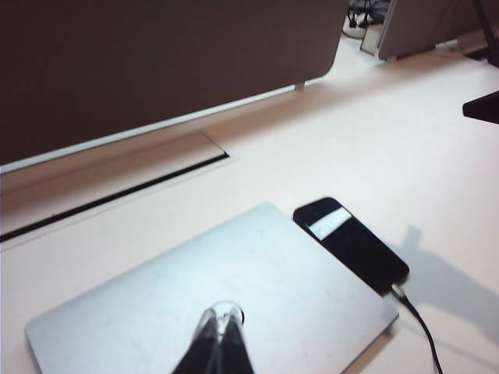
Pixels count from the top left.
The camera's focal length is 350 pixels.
> distance left right from fingers to the plug in centimetres? Round it. Just the number. Count right as positive.
+19
> How far forward until the jaws are level with the phone in centimetres? Round it. Just the number.
32
> how much do we shift the wrist sideways to center the fingers on the phone
(Unit: centimetres) Round it. Just the number. Use signs: + is right.
+14
